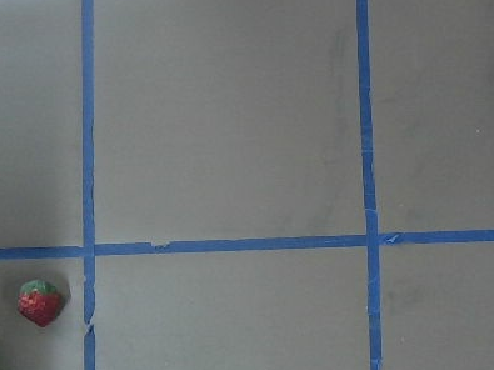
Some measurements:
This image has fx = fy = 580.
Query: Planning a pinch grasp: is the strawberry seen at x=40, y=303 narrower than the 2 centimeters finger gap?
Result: No.
